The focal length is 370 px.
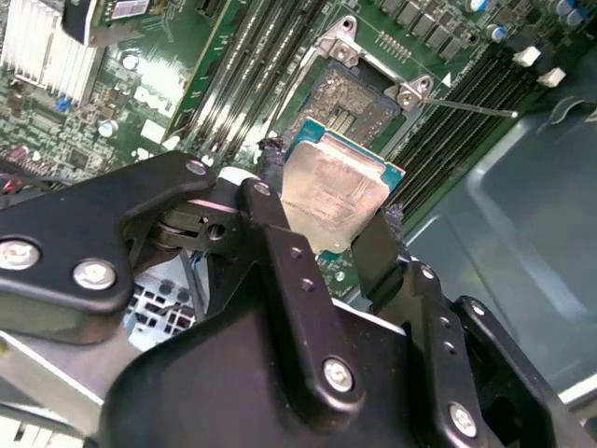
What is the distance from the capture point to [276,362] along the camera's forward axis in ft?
0.22

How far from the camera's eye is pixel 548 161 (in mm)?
196

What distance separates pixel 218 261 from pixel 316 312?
45mm

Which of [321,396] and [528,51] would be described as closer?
[321,396]

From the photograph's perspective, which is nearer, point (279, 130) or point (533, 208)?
point (533, 208)

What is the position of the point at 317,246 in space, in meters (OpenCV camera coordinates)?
(0.009, 0.010, 0.158)

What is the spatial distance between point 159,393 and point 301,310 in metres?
0.03

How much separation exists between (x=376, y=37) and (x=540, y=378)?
0.580ft

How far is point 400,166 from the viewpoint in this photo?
24.1 centimetres

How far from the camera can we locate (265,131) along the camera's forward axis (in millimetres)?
229

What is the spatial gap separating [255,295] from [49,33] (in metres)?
0.20

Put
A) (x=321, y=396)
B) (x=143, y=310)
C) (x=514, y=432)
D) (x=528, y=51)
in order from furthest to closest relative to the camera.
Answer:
1. (x=143, y=310)
2. (x=528, y=51)
3. (x=514, y=432)
4. (x=321, y=396)

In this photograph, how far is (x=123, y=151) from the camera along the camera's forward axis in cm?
24.1

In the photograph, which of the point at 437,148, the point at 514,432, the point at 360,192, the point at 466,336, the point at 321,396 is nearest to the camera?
the point at 321,396

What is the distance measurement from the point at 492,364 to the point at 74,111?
9.96 inches

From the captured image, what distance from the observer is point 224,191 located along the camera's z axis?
0.11 metres

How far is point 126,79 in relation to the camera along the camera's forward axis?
0.22 meters

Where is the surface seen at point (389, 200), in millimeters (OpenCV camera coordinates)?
(63, -15, 253)

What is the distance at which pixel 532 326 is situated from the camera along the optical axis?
158 mm

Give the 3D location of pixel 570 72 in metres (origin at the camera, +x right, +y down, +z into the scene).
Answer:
(0.154, -0.084, 0.206)

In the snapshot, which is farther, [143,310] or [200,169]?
[143,310]

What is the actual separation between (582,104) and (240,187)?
19.3 cm

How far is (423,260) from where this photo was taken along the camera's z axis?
24.3cm
